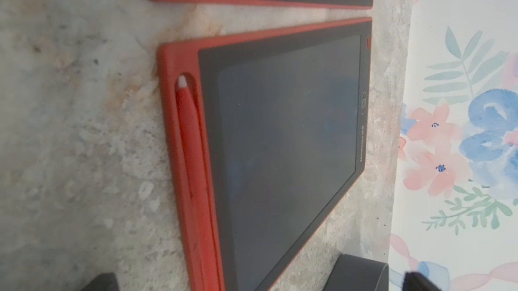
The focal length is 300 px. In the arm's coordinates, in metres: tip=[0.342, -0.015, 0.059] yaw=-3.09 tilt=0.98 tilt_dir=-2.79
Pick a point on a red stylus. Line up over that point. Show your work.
Red stylus: at (186, 108)
Where the gripper would land: (173, 237)
Offset right in the image ≈ 0.007 m
Offset up in the image ≈ 0.050 m
Image right, in the arm's axes = (cos(yaw), sin(yaw)) = (cos(-3.09), sin(-3.09)) = (-0.999, -0.052)
Image up, in the arm's axes = (-sin(yaw), cos(yaw)) = (0.052, -0.999)
Move = offset right × image right + offset up × image up = 0.007 × (-0.999, -0.052) + 0.050 × (0.052, -0.999) = (-0.004, -0.050) m
New position = tip + move = (0.342, -0.015) + (-0.004, -0.050) = (0.338, -0.065) m
Distance to move = √((-0.004)² + (-0.050)²) = 0.050 m
Already lined up (within 0.02 m)? 0.050 ≥ 0.02, so no
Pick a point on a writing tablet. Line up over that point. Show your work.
Writing tablet: at (265, 93)
Where the gripper would land: (173, 237)
Offset right in the image ≈ 0.061 m
Offset up in the image ≈ 0.048 m
Image right, in the arm's axes = (cos(yaw), sin(yaw)) = (cos(-3.09), sin(-3.09)) = (-0.999, -0.052)
Image up, in the arm's axes = (-sin(yaw), cos(yaw)) = (0.052, -0.999)
Move = offset right × image right + offset up × image up = 0.061 × (-0.999, -0.052) + 0.048 × (0.052, -0.999) = (-0.058, -0.051) m
New position = tip + move = (0.342, -0.015) + (-0.058, -0.051) = (0.284, -0.066) m
Distance to move = √((-0.058)² + (-0.051)²) = 0.077 m
Already lined up (within 0.02 m)? 0.077 ≥ 0.02, so no
